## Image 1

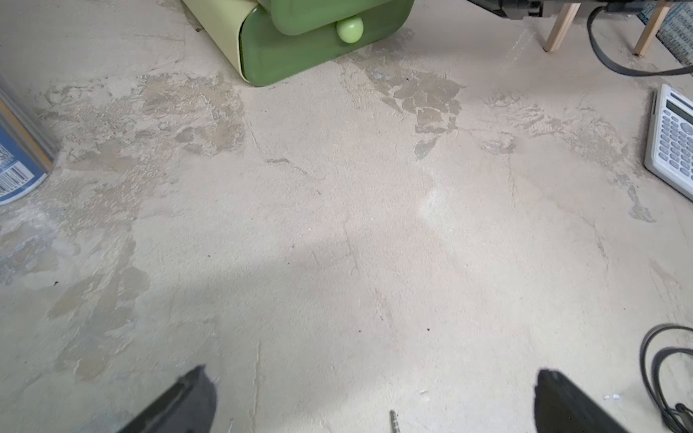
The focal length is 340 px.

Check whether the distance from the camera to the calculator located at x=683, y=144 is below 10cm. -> no
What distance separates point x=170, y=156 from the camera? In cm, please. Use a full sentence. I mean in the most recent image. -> From the lens, point x=170, y=156 is about 25.6cm away.
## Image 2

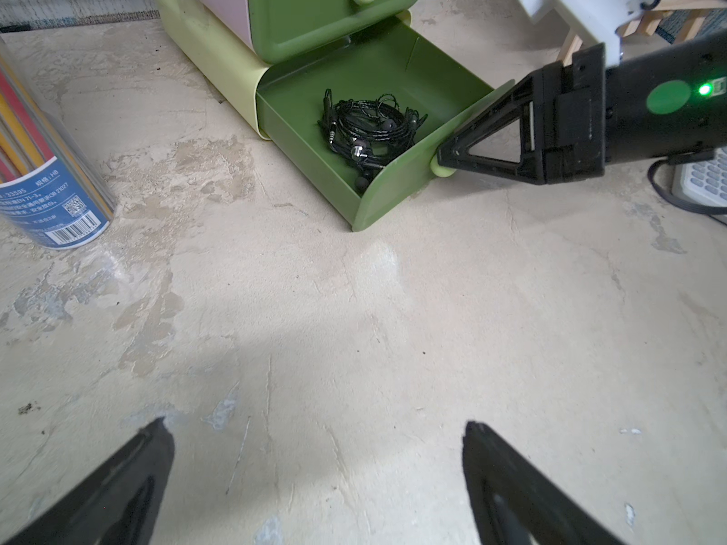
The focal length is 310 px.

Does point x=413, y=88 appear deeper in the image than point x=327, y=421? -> yes
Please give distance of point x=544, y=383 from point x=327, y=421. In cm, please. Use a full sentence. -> From point x=544, y=383 to point x=327, y=421 it is 16.1cm.
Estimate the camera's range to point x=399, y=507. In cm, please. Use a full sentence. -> The camera depth at point x=399, y=507 is 19.0cm.
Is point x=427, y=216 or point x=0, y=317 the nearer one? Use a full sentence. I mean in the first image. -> For point x=427, y=216 versus point x=0, y=317, closer to the camera is point x=0, y=317.
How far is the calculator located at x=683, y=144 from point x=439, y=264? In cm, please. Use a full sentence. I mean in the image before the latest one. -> The calculator located at x=683, y=144 and point x=439, y=264 are 37.1cm apart.
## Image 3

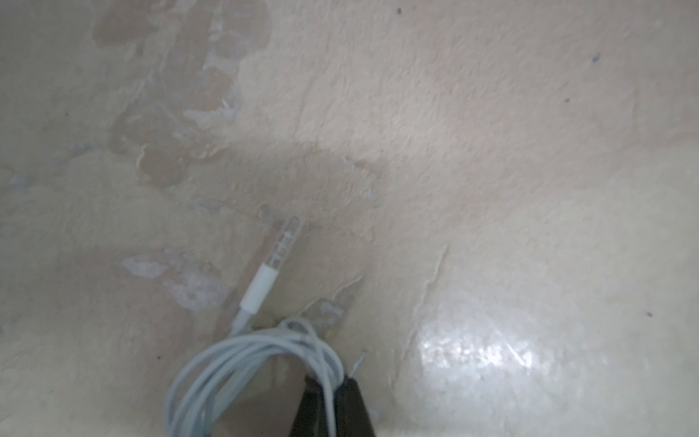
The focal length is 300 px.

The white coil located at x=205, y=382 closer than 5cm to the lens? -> no
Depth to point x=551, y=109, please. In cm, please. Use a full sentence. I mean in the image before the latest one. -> Along the camera's viewing axis, point x=551, y=109 is 19.6cm out.
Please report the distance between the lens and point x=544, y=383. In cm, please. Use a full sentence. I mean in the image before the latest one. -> Point x=544, y=383 appears at a camera distance of 24.5cm.
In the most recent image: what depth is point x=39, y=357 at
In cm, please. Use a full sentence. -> The distance from the camera to point x=39, y=357 is 8.8cm.
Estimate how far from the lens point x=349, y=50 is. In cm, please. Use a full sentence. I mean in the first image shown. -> Point x=349, y=50 lies at roughly 33.4cm from the camera.
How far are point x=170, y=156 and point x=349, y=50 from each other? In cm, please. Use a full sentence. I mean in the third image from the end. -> As the crow flies, point x=170, y=156 to point x=349, y=50 is 19.1cm.
